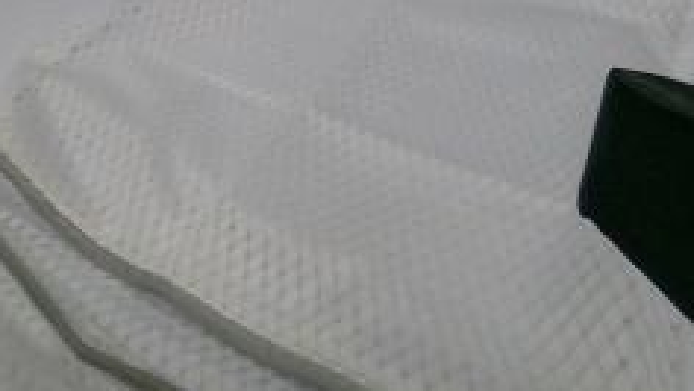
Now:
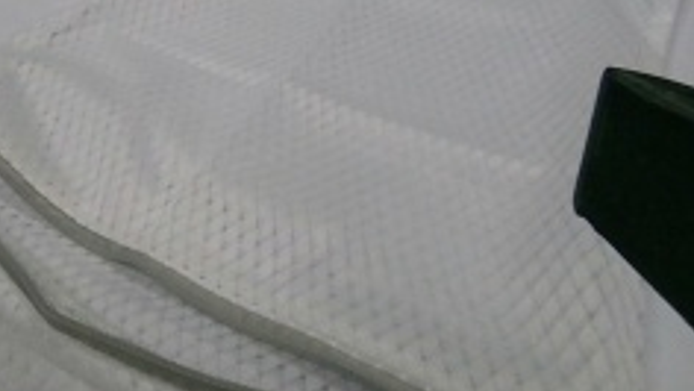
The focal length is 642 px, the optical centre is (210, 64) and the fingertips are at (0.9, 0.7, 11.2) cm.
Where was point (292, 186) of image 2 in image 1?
[316, 215]
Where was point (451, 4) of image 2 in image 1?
[474, 31]
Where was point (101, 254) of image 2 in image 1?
[122, 278]
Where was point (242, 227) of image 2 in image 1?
[266, 256]
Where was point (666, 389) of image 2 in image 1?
out of view
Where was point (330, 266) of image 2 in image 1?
[356, 300]
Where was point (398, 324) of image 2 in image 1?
[426, 364]
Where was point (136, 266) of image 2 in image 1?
[158, 292]
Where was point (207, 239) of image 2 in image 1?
[230, 267]
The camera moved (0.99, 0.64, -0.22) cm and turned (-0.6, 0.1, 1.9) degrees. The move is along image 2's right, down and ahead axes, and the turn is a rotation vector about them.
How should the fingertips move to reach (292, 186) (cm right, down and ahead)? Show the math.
In image 1: (316, 215)
Lens distortion: small
Without the rotation = (316, 215) rotated by (0.6, -0.1, -1.9) degrees = (319, 204)
Shift in x = 319 - 292 = 27 px
Pixels from centre = 319 - 210 = 109 px
Depth = (focal length · move right - pixels from centre · move ahead) / shift = (642 · 0.99 - 109 · (-0.22)) / 27 = (635.58 - (-23.98)) / 27 = 659.56 / 27 = 24.4 cm
Right of the camera = (x - centre x) · depth / focal length = (292 - 210) · 24.4 / 642 = 3.1 cm
Down from the camera = (y - centre y) · depth / focal length = (186 - 64) · 24.4 / 642 = 4.6 cm
Offset = (right, down, depth) - fingertips = (3.1, 4.6, 24.4) - (0.9, 0.7, 11.2) = (2.2, 3.9, 13.2) cm
Between the fingers? no
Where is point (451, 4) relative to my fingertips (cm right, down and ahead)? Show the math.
In image 1: (474, 31)
Lens distortion: small
Without the rotation = (474, 31) rotated by (0.6, -0.1, -1.9) degrees = (472, 16)
Shift in x = 472 - 451 = 21 px
Pixels from centre = 472 - 210 = 262 px
Depth = (focal length · move right - pixels from centre · move ahead) / shift = (642 · 0.99 - 262 · (-0.22)) / 21 = (635.58 - (-57.64)) / 21 = 693.22 / 21 = 33.0 cm
Right of the camera = (x - centre x) · depth / focal length = (451 - 210) · 33.0 / 642 = 12.4 cm
Down from the camera = (y - centre y) · depth / focal length = (4 - 64) · 33.0 / 642 = -3.1 cm
Offset = (right, down, depth) - fingertips = (12.4, -3.1, 33.0) - (0.9, 0.7, 11.2) = (11.5, -3.8, 21.8) cm
Between the fingers? no
